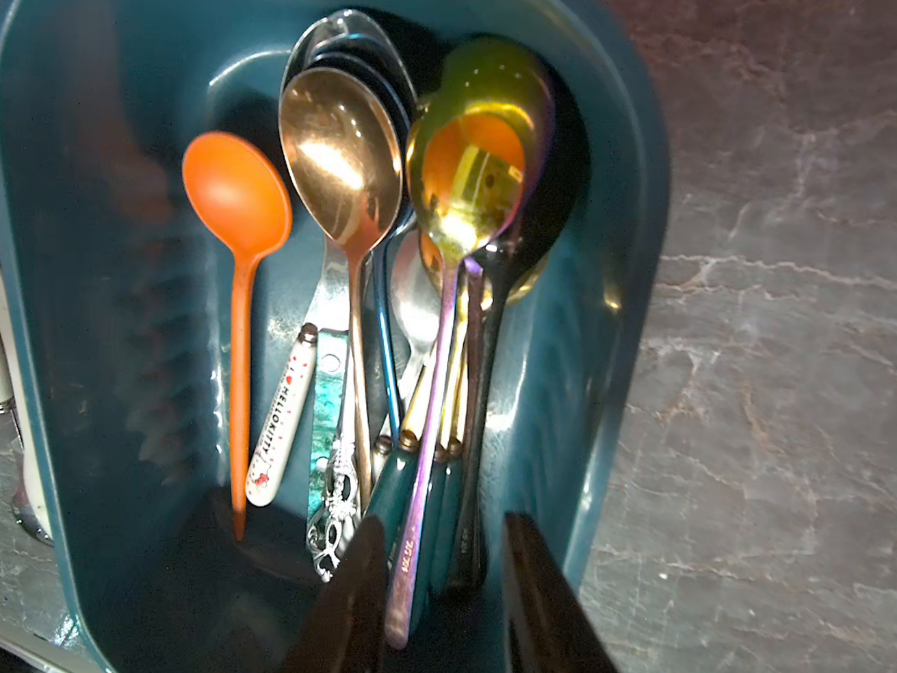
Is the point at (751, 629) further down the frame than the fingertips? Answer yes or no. Yes.
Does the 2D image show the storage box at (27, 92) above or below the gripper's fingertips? Above.
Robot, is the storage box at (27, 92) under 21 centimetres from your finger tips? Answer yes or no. Yes.
